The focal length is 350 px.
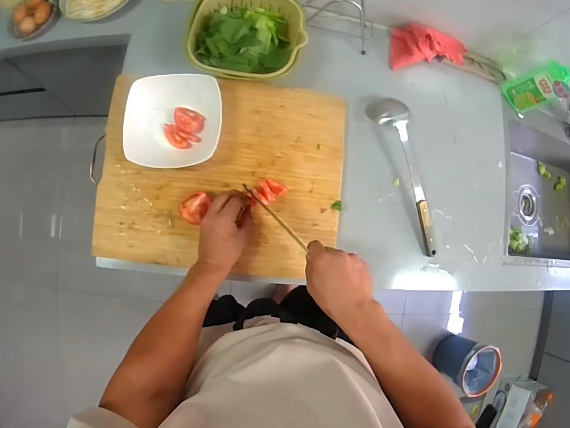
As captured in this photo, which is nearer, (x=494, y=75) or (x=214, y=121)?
(x=214, y=121)

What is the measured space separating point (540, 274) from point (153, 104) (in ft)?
3.222

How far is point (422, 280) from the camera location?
0.682 meters

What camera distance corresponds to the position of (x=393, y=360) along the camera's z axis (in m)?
0.397

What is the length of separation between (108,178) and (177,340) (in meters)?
0.348

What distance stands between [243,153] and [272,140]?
0.195ft

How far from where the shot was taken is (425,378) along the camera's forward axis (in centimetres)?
37.7

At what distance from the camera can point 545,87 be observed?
0.603 metres

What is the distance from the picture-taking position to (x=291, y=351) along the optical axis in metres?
0.381

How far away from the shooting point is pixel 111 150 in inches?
22.82

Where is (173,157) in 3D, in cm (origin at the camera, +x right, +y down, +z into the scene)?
(-18.7, -9.7, 56.3)

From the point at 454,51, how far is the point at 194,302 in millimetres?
753

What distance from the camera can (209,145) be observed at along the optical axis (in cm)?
57.0

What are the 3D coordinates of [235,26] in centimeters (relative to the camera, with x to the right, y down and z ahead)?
(-8.3, -32.4, 53.1)

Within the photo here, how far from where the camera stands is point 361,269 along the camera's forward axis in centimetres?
47.5

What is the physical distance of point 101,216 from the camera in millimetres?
576

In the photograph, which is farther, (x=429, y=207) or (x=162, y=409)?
(x=429, y=207)

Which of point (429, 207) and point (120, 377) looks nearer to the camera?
point (120, 377)

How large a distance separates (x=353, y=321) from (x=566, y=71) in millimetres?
763

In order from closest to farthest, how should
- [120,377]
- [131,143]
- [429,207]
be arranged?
1. [120,377]
2. [131,143]
3. [429,207]

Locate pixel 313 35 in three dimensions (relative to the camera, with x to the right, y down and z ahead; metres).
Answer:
(0.061, -0.369, 0.649)

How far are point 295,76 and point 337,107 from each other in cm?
10.3

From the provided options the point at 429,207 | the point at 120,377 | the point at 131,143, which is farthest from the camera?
the point at 429,207
